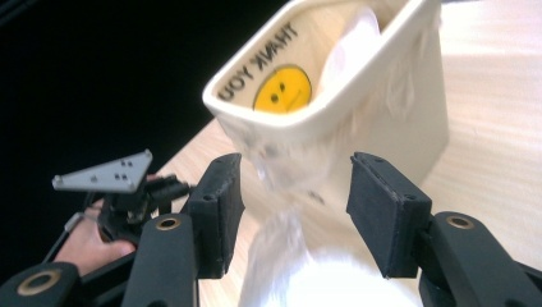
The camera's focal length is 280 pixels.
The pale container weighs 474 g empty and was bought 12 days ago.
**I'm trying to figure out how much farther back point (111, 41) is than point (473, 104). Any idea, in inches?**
Just about 30.7 inches.

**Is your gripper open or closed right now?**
Your gripper is open, with a gap between its two black fingers.

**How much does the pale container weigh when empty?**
474 g.

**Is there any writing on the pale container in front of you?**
Yes, there is.

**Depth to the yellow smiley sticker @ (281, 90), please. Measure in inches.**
The camera is 12.2 inches from the yellow smiley sticker @ (281, 90).

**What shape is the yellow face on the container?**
Round.

